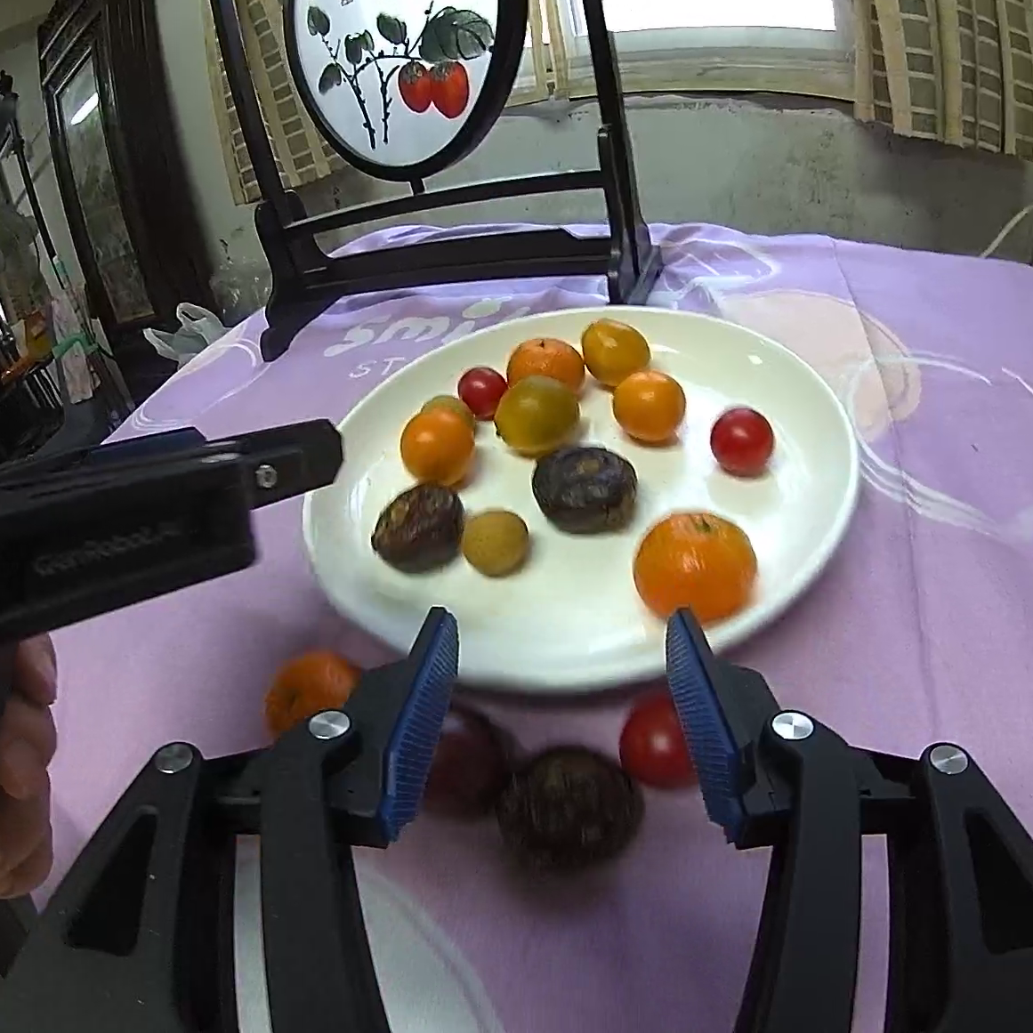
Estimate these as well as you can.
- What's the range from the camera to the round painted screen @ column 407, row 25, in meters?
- Estimated at 0.283 meters.
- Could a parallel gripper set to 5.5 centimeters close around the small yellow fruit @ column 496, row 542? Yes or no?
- yes
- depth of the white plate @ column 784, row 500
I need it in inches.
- Around 8.9 inches.
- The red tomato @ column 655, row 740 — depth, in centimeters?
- 14.7 centimeters, roughly.
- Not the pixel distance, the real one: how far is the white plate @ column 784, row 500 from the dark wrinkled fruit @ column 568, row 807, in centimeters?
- Best guess: 15.4 centimeters.
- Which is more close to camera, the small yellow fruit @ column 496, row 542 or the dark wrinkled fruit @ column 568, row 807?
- The dark wrinkled fruit is closer to the camera.
